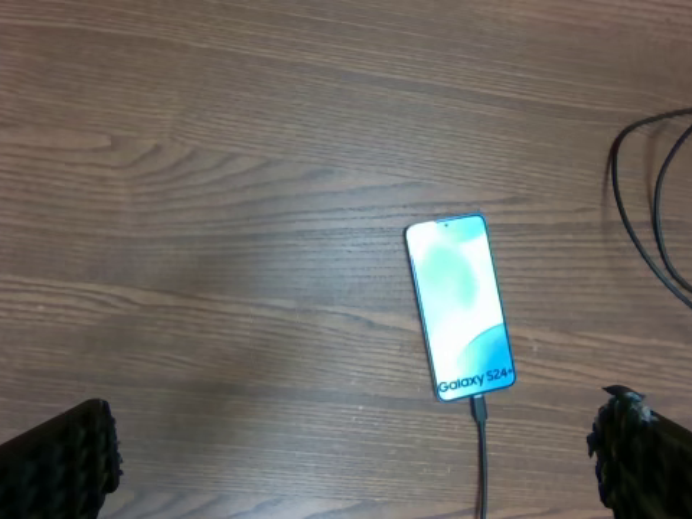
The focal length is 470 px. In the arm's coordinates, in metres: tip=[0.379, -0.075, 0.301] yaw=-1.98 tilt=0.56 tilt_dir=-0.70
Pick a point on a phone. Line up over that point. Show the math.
Phone: at (451, 261)
Going straight down, the gripper lands at: (277, 326)
Error right in the picture ~ 0.151 m
Error up in the picture ~ 0.057 m
Picture right, in the arm's axes = (cos(yaw), sin(yaw)) = (cos(-1.98), sin(-1.98)) = (-0.398, -0.917)
Picture up, in the arm's axes = (-sin(yaw), cos(yaw)) = (0.917, -0.398)
Move = error right * picture right + error up * picture up = 0.151 * (-0.398, -0.917) + 0.057 * (0.917, -0.398) = (-0.008, -0.161) m
Target = tip + move = (0.379, -0.075) + (-0.008, -0.161) = (0.371, -0.236) m
Distance to move = sqrt((-0.008)**2 + (-0.161)**2) = 0.161 m
Already lined up (within 0.02 m)? 0.161 >= 0.02, so no
